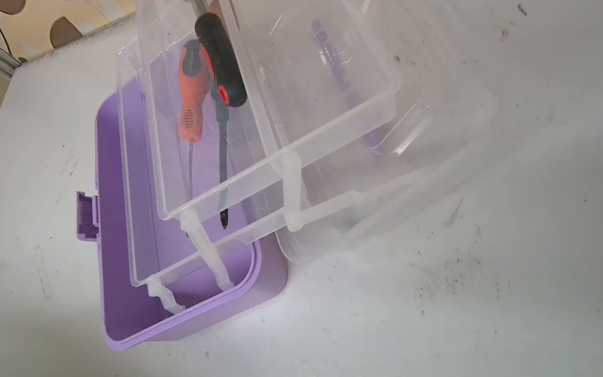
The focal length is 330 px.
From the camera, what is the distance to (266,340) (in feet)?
0.900

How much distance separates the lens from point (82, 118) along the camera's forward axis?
0.511 m

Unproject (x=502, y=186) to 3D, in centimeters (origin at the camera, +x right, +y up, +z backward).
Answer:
(14.3, 0.0, -26.1)

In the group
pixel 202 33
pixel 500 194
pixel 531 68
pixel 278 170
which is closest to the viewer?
pixel 278 170

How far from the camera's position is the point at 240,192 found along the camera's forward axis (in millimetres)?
161

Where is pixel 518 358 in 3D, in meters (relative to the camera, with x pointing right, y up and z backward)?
(0.135, -0.101, -0.218)

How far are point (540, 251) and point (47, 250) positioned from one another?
21.78 inches

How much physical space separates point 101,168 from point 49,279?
0.196m

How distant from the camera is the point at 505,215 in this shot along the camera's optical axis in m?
0.253

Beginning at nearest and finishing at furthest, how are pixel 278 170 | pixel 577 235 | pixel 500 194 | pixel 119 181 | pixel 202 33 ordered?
pixel 278 170 → pixel 202 33 → pixel 577 235 → pixel 500 194 → pixel 119 181

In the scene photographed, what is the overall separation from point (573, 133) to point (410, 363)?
0.189m

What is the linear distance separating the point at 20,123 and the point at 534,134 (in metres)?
0.783

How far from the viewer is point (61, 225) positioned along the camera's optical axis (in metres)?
0.434

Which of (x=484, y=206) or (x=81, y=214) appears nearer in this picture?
(x=484, y=206)

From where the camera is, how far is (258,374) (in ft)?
0.871

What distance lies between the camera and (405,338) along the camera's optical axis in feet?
0.794

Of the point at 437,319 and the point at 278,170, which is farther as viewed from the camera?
the point at 437,319

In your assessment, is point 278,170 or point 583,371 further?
point 583,371

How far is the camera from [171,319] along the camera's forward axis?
23.2 centimetres

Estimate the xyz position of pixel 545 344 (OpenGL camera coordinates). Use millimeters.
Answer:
(149, -91, -216)

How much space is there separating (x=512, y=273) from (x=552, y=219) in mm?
43

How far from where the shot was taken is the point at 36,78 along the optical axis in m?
0.631
